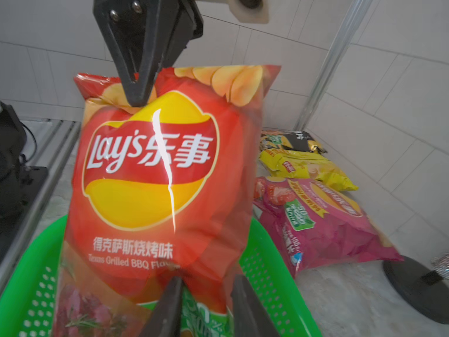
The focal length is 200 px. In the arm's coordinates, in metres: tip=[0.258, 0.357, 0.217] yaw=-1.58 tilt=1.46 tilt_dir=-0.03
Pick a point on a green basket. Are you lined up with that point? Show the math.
Green basket: pixel (23, 313)
Going straight down, the gripper lands at: (208, 284)
Error right in the image ≈ -0.130 m
Error up in the image ≈ 0.024 m, after correcting for the viewing angle (in raw pixels, the point is below the landing spot)
Image right, in the arm's axes = (cos(yaw), sin(yaw)) = (cos(-1.58), sin(-1.58)) = (-0.009, -1.000)
Image up, in the arm's axes = (-sin(yaw), cos(yaw)) = (1.000, -0.009)
Move = error right × image right + error up × image up = -0.130 × (-0.009, -1.000) + 0.024 × (1.000, -0.009) = (0.025, 0.130) m
Goal = tip + move = (0.258, 0.357) + (0.025, 0.130) = (0.283, 0.487) m
Distance to move = √(0.025² + 0.130²) = 0.132 m
Lined up (within 0.02 m)? 0.132 ≥ 0.02, so no
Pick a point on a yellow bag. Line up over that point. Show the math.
Yellow bag: pixel (290, 164)
Going straight down, the gripper lands at: (208, 284)
Error right in the image ≈ 0.228 m
Error up in the image ≈ 0.362 m
Image right, in the arm's axes = (cos(yaw), sin(yaw)) = (cos(-1.58), sin(-1.58)) = (-0.009, -1.000)
Image up, in the arm's axes = (-sin(yaw), cos(yaw)) = (1.000, -0.009)
Move = error right × image right + error up × image up = 0.228 × (-0.009, -1.000) + 0.362 × (1.000, -0.009) = (0.360, -0.231) m
Goal = tip + move = (0.258, 0.357) + (0.360, -0.231) = (0.618, 0.126) m
Distance to move = √(0.360² + (-0.231)²) = 0.428 m
Lined up already (within 0.02 m)? 0.428 ≥ 0.02, so no
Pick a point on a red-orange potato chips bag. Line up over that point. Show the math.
Red-orange potato chips bag: pixel (160, 214)
Going straight down, the gripper lands at: (208, 284)
Error right in the image ≈ -0.028 m
Error up in the image ≈ 0.020 m
Image right, in the arm's axes = (cos(yaw), sin(yaw)) = (cos(-1.58), sin(-1.58)) = (-0.009, -1.000)
Image up, in the arm's axes = (-sin(yaw), cos(yaw)) = (1.000, -0.009)
Move = error right × image right + error up × image up = -0.028 × (-0.009, -1.000) + 0.020 × (1.000, -0.009) = (0.020, 0.028) m
Goal = tip + move = (0.258, 0.357) + (0.020, 0.028) = (0.278, 0.385) m
Distance to move = √(0.020² + 0.028²) = 0.034 m
Lined up already (within 0.02 m)? 0.034 ≥ 0.02, so no
